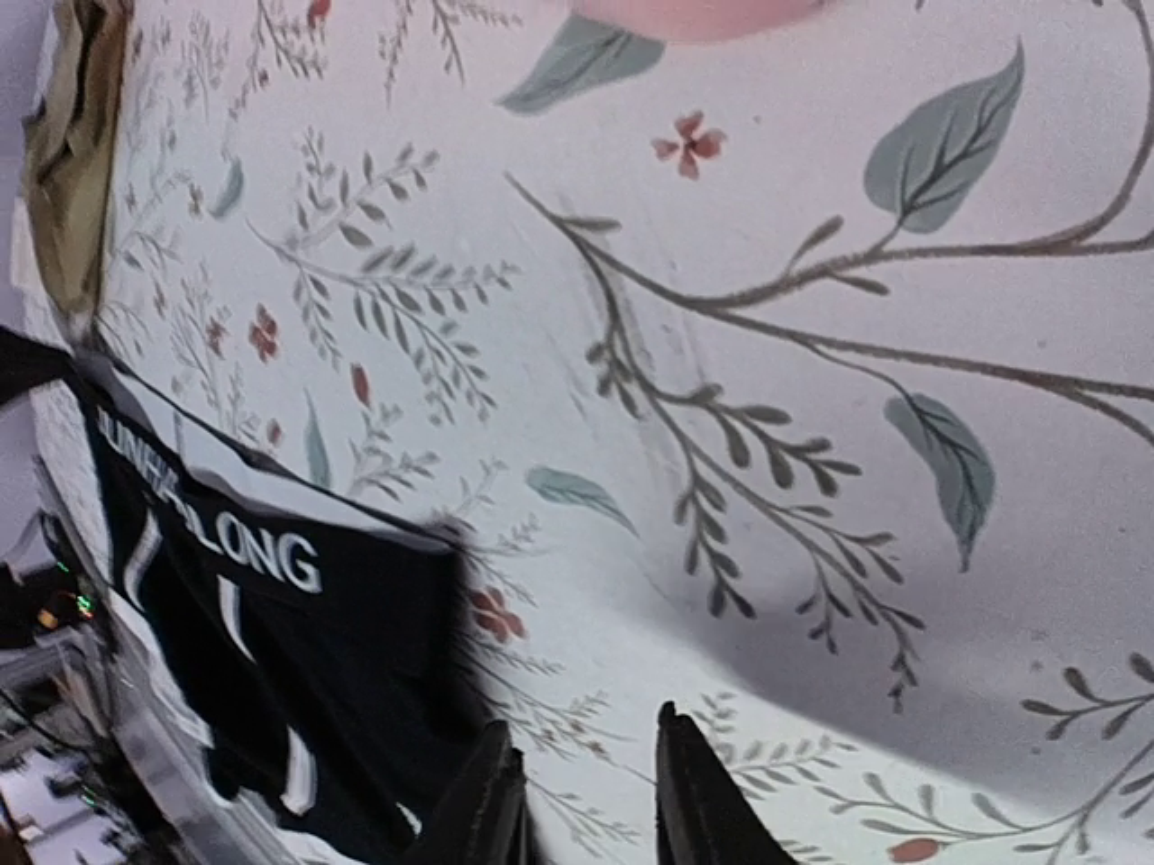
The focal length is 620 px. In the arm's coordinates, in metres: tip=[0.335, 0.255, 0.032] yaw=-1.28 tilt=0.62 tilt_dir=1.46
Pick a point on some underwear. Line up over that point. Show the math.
Underwear: at (302, 631)
Spot straight below the gripper: (652, 677)
Error right in the picture ≈ -0.121 m
Error up in the picture ≈ -0.028 m, after correcting for the viewing angle (in raw pixels, the point is above the landing spot)
Picture right, in the arm's axes = (cos(yaw), sin(yaw)) = (cos(-1.28), sin(-1.28)) = (0.287, -0.958)
Picture up, in the arm's axes = (-sin(yaw), cos(yaw)) = (0.958, 0.287)
Move = error right × picture right + error up × picture up = -0.121 × (0.287, -0.958) + (-0.028) × (0.958, 0.287) = (-0.062, 0.108) m
Target = tip + move = (0.335, 0.255) + (-0.062, 0.108) = (0.273, 0.363) m
Length of the move = √((-0.062)² + 0.108²) = 0.125 m
Lined up already (within 0.02 m)? 0.125 ≥ 0.02, so no
